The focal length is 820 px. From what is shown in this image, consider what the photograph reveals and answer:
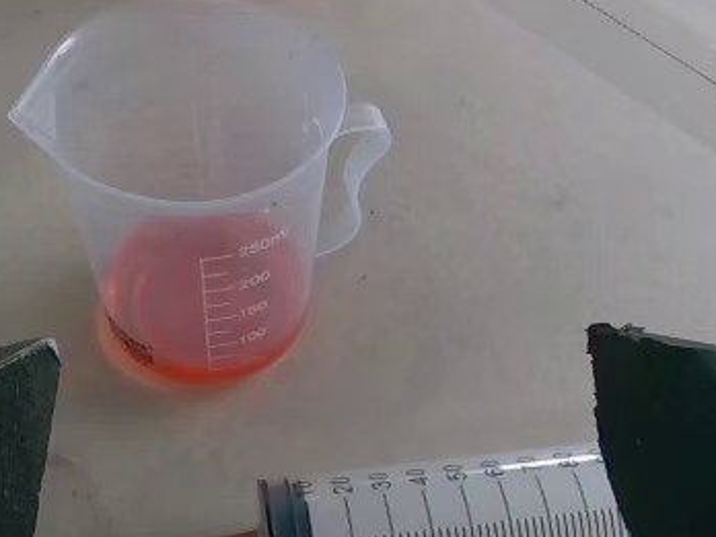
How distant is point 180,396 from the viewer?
22.7 centimetres

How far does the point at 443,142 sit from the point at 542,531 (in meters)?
0.15

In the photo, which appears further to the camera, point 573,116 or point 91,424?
point 573,116

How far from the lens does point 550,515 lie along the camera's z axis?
20.1cm

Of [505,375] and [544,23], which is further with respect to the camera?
[544,23]

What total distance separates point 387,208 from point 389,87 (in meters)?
0.06

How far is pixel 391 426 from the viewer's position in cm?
22.4

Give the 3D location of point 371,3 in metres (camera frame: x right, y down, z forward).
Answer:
(0.005, -0.108, 0.343)

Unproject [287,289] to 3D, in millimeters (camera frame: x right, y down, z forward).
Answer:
(-19, 6, 217)

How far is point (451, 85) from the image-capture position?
31.6cm

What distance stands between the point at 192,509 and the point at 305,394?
4.6 cm

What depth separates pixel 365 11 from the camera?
33.9 cm

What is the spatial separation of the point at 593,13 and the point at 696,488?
30.7 centimetres

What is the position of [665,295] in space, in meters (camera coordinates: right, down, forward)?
(0.095, 0.009, 0.266)

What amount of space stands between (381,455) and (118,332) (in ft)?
0.28

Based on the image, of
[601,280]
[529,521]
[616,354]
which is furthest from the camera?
[601,280]

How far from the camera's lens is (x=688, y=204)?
11.51 inches

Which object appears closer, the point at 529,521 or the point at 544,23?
the point at 529,521

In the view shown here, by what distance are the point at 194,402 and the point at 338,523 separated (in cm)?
5.8

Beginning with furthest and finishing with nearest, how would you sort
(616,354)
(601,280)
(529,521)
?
(601,280), (529,521), (616,354)

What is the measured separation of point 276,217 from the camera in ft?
0.62

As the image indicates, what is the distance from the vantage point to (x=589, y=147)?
11.99 inches

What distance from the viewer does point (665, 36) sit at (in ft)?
1.14
